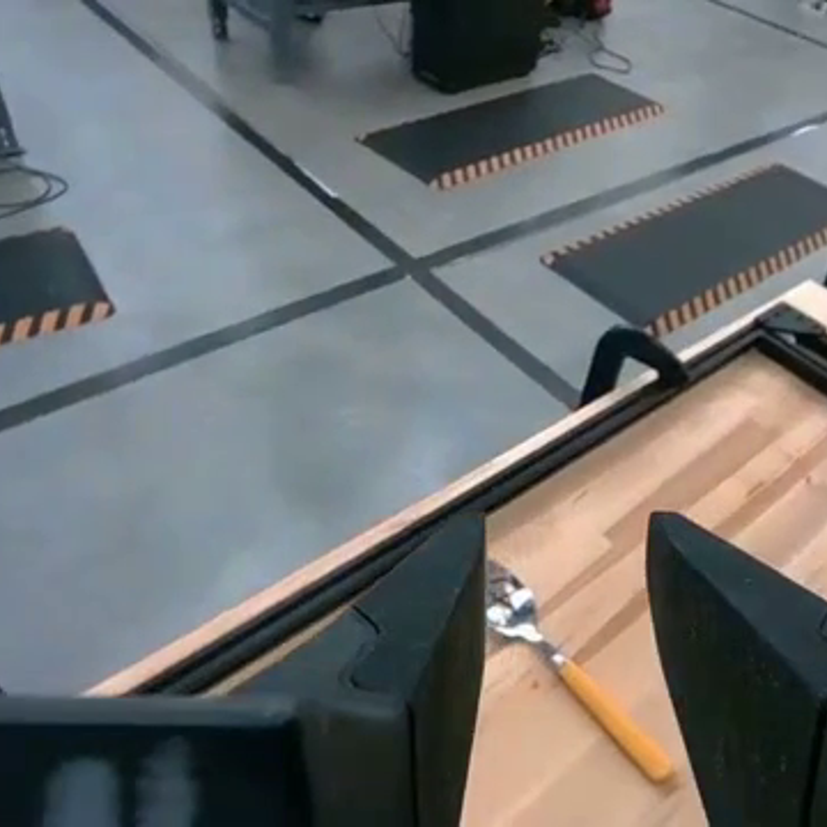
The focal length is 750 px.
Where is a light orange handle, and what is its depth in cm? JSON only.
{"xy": [632, 743], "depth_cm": 48.9}
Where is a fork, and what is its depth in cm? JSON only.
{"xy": [511, 598], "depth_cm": 55.6}
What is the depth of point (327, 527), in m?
1.658
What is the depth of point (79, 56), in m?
3.220
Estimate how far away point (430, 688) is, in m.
0.064
